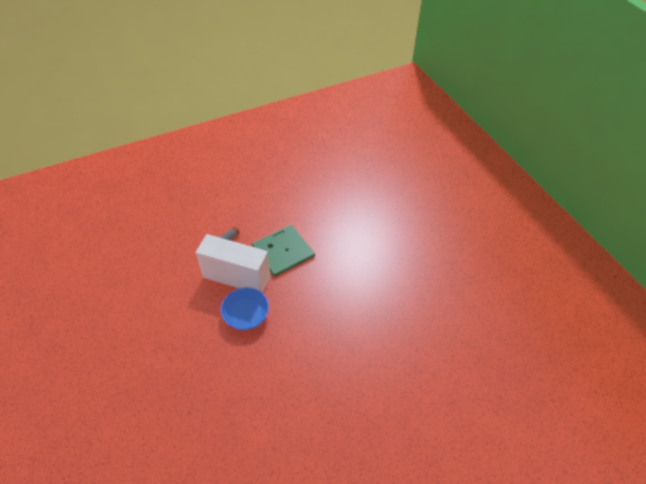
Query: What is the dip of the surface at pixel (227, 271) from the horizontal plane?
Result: 90°
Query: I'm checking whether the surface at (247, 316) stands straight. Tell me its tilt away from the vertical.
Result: 90°
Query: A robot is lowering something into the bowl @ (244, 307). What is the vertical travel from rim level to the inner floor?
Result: 0.019 metres
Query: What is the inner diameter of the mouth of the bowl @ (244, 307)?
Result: 0.083 metres
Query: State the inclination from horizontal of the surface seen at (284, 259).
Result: 1°
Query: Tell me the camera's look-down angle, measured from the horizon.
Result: 52°
